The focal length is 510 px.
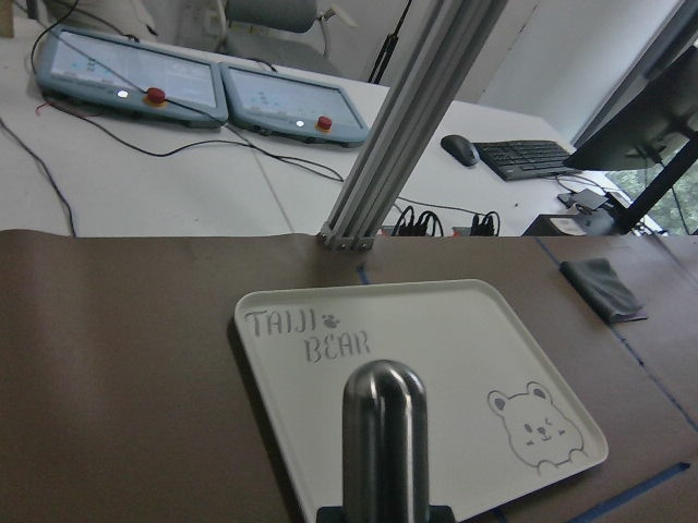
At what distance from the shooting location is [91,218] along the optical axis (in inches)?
25.72

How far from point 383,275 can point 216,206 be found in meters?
0.292

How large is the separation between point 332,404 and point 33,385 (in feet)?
0.805

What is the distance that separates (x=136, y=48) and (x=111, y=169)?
1.153 ft

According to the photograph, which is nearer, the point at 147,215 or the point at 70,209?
the point at 70,209

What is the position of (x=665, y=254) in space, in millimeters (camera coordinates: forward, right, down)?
(1066, 666, -21)

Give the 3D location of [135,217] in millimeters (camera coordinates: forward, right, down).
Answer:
(686, -289, -64)

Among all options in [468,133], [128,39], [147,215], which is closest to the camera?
[147,215]

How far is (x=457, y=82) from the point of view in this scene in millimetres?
509

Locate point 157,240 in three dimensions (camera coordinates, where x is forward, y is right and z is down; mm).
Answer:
(536, -203, -26)

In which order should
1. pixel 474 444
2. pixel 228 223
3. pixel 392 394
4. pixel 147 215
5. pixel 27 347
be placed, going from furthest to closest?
pixel 228 223
pixel 147 215
pixel 474 444
pixel 27 347
pixel 392 394

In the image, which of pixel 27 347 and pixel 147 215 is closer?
pixel 27 347

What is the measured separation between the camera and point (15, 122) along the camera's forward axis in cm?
72.3

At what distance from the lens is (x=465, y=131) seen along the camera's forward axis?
1.397 m

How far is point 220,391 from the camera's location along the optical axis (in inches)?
17.39

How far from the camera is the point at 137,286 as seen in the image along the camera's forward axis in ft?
1.590

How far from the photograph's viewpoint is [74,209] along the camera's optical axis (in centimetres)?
65.3

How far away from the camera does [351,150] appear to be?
1.059 metres

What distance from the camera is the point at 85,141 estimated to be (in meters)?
0.753

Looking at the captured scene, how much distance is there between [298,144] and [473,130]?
0.643m

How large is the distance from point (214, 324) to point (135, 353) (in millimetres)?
78

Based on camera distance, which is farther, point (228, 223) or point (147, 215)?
point (228, 223)

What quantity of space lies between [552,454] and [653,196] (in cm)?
90.8
